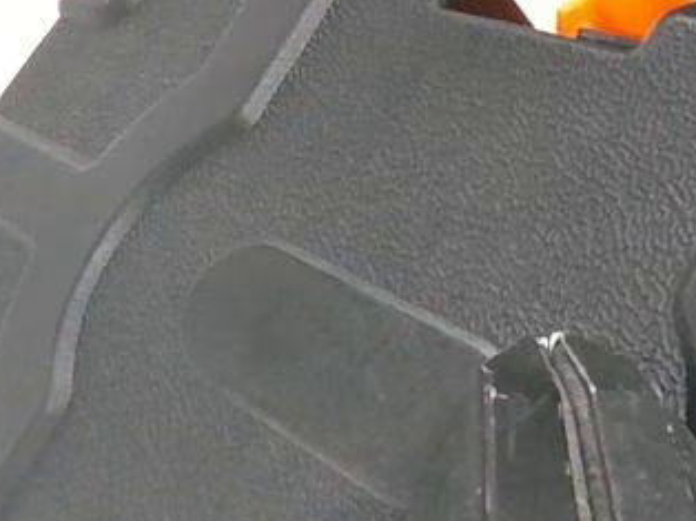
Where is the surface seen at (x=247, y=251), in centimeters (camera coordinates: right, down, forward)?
(-1.6, -0.1, 14.6)

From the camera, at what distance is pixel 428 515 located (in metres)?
0.07

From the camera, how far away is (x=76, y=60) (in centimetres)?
19.9

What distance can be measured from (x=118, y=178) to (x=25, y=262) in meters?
0.03

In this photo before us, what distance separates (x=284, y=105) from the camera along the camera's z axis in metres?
0.16

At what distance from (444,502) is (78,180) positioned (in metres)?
0.13

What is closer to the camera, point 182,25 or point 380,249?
point 380,249

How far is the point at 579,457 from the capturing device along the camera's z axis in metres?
0.07

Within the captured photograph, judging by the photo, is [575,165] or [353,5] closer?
[575,165]

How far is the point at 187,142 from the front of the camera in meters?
0.16

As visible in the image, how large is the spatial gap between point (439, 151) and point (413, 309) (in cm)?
2.7

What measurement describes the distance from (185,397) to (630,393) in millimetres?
78

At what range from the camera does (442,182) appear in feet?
0.43

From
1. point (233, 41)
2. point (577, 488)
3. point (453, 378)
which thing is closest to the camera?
point (577, 488)

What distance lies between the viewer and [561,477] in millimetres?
67

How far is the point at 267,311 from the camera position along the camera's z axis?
0.448 ft

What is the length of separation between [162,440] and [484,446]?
7.7 centimetres

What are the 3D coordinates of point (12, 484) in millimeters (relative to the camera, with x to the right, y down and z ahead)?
(-55, 37, 151)

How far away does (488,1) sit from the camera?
0.15 meters

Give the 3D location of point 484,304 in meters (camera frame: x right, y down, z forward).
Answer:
(0.019, 0.006, 0.117)

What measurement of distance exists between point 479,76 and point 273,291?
1.81 inches

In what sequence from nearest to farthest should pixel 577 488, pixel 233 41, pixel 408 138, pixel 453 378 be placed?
pixel 577 488
pixel 453 378
pixel 408 138
pixel 233 41

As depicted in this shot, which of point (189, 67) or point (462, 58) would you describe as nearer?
point (462, 58)
